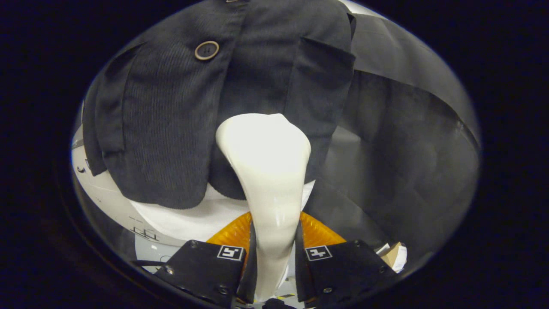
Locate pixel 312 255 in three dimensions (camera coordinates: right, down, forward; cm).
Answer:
(2.0, 6.6, 5.8)

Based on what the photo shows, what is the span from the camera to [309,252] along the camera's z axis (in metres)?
0.061

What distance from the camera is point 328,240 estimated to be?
0.077 metres

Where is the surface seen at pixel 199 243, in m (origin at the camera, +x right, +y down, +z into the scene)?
(-0.051, 0.064, 0.059)

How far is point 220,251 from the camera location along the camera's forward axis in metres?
0.057

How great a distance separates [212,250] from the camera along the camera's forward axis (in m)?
0.056

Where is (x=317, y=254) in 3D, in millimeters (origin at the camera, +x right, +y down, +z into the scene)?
(23, 66, 57)

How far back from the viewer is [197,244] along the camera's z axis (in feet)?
0.188

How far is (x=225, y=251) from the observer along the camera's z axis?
0.058 metres

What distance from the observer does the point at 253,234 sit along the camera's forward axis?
0.090 meters

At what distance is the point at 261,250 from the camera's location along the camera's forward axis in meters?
0.092

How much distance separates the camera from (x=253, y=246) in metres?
0.075
